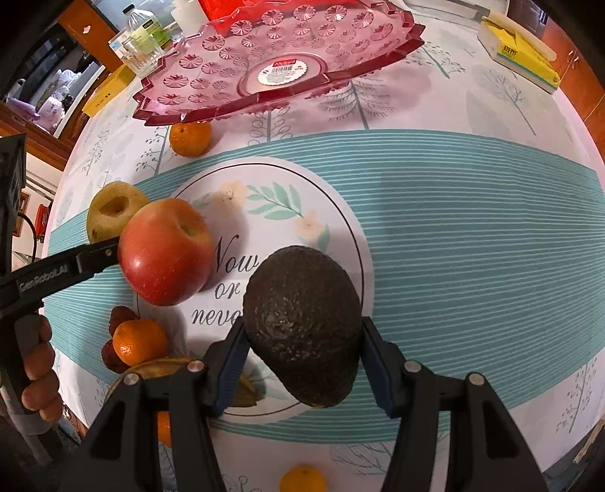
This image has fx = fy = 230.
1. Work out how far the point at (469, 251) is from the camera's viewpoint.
About 5.0 inches from the camera.
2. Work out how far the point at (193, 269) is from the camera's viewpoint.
About 5.1 inches from the camera.
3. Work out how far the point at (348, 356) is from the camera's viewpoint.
About 3.7 inches from the camera.
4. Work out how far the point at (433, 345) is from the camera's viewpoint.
About 4.8 inches from the camera.
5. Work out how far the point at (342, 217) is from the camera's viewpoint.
About 5.9 inches from the camera.
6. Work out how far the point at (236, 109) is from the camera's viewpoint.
About 3.9 inches from the camera.
